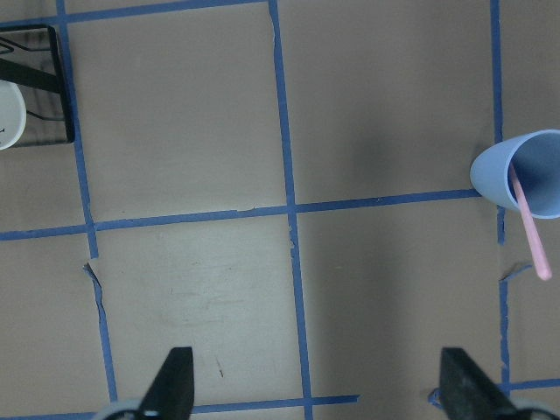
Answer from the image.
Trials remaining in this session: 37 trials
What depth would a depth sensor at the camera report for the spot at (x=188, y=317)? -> Somewhere near 48.9cm.
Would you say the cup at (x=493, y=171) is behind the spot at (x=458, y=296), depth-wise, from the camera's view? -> Nope
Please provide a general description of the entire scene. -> The photo shows a flat, plain surface divided into a grid by strips of blue tape. A cup lying on its side at the right has a slender stick protruding from it, while a black frame with a white rounded object is partly visible at the upper left. Parts of a dark gripper appear along the bottom edge.
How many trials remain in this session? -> There are 37 trials remaining in this session.
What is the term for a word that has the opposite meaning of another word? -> An antonym
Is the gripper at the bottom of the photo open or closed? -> It is open.
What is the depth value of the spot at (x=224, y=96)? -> Its depth is about 46.1cm.
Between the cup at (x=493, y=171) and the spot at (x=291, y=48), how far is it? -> I'd say 24.9cm.
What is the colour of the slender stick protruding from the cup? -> Pink
